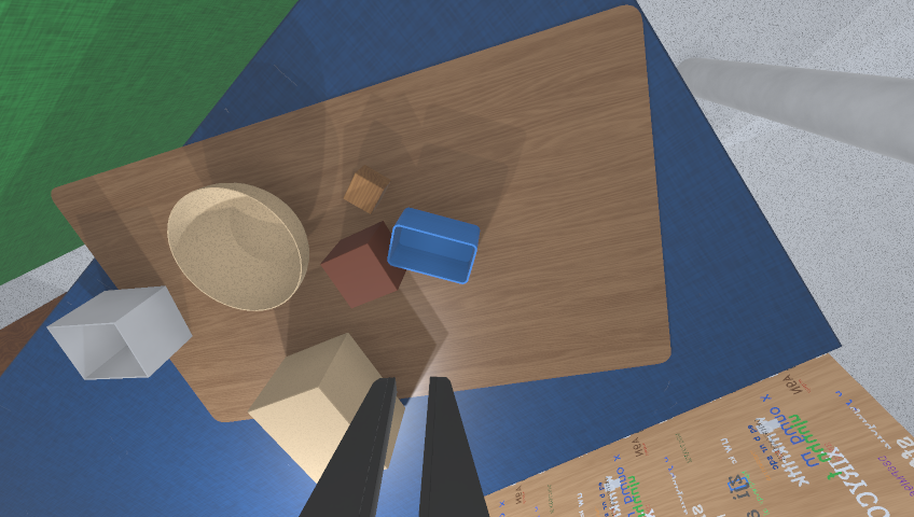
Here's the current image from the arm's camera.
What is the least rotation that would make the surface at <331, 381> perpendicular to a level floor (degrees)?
0 degrees
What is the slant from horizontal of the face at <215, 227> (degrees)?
46 degrees
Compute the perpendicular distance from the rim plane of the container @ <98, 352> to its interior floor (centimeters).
7 centimetres
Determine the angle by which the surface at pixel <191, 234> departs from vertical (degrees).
20 degrees
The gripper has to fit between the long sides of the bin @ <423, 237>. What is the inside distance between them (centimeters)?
4 centimetres
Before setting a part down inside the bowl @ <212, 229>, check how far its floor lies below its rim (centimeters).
5 centimetres
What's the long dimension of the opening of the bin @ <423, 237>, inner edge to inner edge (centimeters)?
7 centimetres
